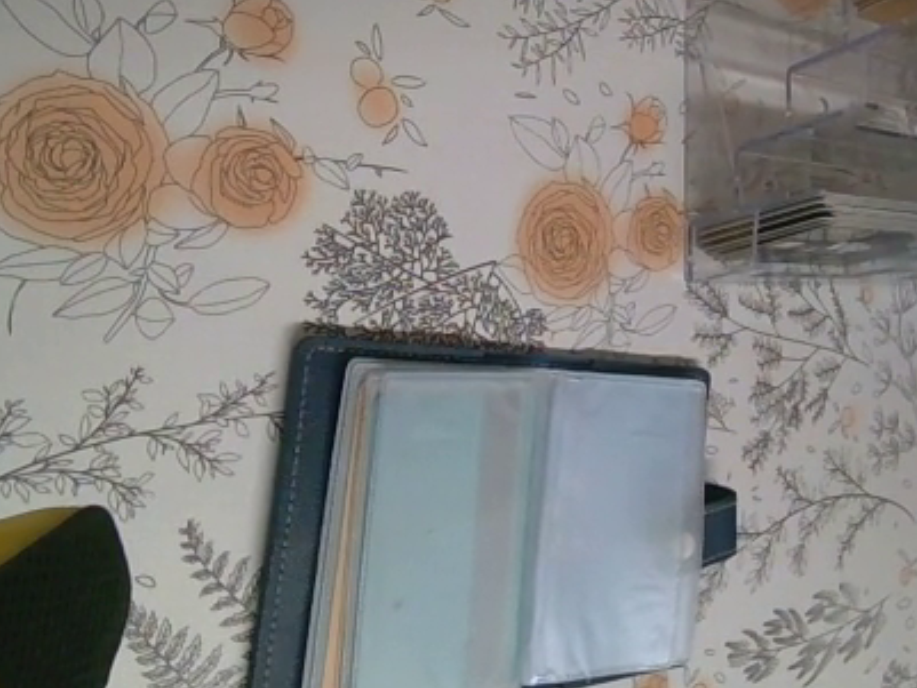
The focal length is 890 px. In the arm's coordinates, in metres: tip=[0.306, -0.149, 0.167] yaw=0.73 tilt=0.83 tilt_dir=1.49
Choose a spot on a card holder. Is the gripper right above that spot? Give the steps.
Card holder: pixel (485, 552)
Going straight down, the gripper lands at: (156, 406)
Offset right in the image: about 0.090 m
Offset up in the image: about -0.048 m
Image right, in the arm's axes = (cos(yaw), sin(yaw)) = (cos(0.73), sin(0.73)) = (0.745, 0.667)
Image up, in the arm's axes = (-sin(yaw), cos(yaw)) = (-0.667, 0.745)
Move = offset right * image right + offset up * image up = 0.090 * (0.745, 0.667) + (-0.048) * (-0.667, 0.745) = (0.099, 0.024) m
New position = tip + move = (0.306, -0.149) + (0.099, 0.024) = (0.405, -0.125) m
Distance to move = sqrt(0.099^2 + 0.024^2) = 0.102 m
Lined up (within 0.02 m)? 0.102 >= 0.02, so no
